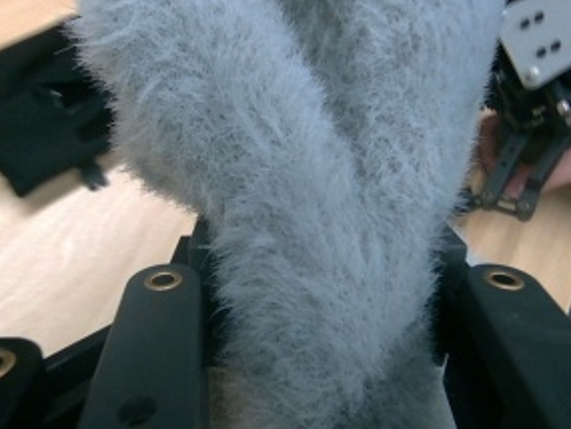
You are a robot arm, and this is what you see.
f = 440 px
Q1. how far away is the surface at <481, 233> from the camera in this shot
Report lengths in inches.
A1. 12.9 inches

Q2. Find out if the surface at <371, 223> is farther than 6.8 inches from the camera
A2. no

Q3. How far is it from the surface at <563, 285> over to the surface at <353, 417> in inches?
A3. 12.7 inches

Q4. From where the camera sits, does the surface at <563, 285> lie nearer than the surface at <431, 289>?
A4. no

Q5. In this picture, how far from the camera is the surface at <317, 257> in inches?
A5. 3.0 inches

